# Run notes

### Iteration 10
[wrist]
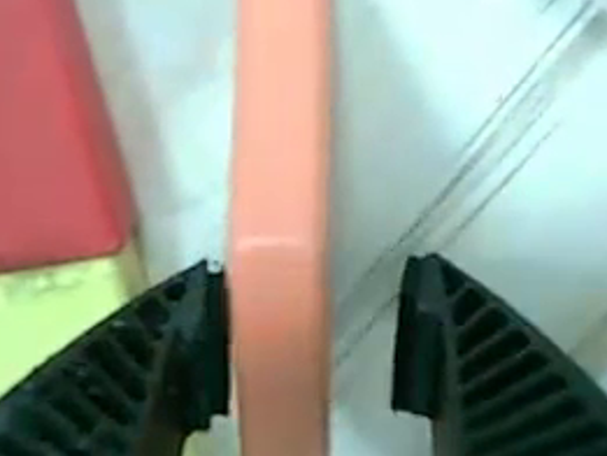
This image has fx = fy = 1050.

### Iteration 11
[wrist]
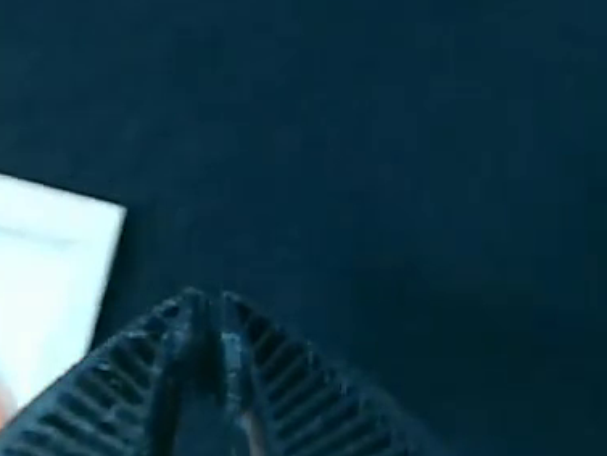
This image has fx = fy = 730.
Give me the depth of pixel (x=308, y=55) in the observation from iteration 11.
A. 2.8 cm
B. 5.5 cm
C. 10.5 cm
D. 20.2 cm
D.
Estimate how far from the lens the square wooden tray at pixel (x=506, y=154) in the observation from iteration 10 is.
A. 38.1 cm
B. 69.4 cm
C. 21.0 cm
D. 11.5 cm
D.
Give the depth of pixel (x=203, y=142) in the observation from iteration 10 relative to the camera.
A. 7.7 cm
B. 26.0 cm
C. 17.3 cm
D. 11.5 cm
D.
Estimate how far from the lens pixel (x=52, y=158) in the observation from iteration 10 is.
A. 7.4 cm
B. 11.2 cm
B.
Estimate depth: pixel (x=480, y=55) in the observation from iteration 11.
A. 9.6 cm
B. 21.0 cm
B.
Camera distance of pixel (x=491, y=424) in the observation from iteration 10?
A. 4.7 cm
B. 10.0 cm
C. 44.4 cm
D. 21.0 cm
B.
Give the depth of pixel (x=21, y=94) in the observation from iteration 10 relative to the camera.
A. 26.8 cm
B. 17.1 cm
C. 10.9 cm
C.
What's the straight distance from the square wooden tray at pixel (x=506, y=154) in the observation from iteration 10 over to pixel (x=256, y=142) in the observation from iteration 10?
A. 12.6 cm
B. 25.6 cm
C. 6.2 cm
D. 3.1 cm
D.
